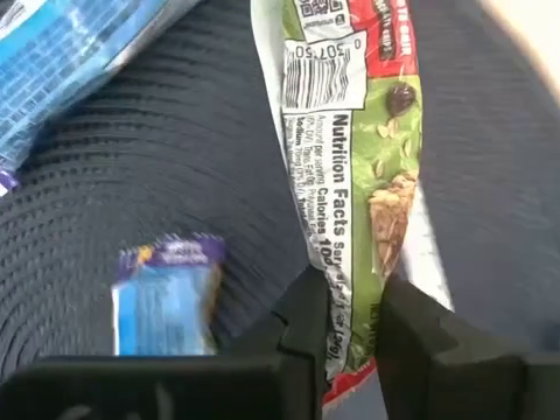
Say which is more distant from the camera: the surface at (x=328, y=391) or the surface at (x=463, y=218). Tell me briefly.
The surface at (x=463, y=218).
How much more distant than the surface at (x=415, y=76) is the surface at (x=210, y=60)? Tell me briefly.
It's 35 mm deeper.
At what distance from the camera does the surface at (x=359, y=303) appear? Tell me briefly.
Somewhere near 87 mm.
